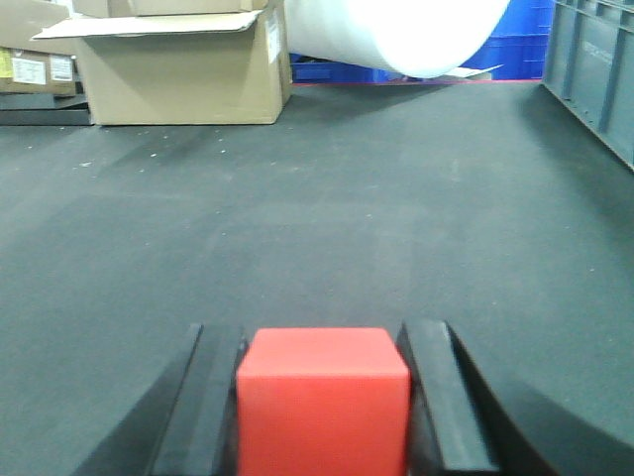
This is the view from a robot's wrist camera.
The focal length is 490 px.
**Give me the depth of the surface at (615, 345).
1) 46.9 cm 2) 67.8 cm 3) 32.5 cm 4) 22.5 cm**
1) 46.9 cm

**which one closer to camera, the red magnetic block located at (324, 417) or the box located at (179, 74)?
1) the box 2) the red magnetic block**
2) the red magnetic block

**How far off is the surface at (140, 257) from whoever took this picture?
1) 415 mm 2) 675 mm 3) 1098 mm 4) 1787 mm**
2) 675 mm

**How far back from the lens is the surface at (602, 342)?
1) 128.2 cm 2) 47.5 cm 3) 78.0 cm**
2) 47.5 cm

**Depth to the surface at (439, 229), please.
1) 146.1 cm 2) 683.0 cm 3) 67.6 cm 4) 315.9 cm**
3) 67.6 cm

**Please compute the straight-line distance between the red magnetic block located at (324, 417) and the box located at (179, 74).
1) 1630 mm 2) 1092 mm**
2) 1092 mm

